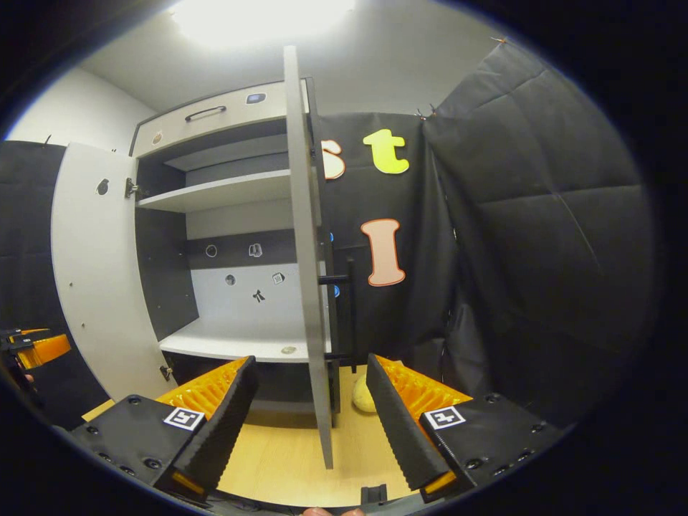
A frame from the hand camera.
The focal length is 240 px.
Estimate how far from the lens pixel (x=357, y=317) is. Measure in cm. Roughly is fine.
Around 91 centimetres.
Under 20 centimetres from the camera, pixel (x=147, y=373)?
No
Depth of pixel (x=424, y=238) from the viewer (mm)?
The camera is 957 millimetres from pixel (x=424, y=238).
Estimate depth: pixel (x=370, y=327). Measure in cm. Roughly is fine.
Close to 93 centimetres.
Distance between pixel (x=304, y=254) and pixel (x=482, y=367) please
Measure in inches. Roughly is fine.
My estimate is 36 inches.
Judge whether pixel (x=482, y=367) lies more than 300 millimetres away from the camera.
Yes
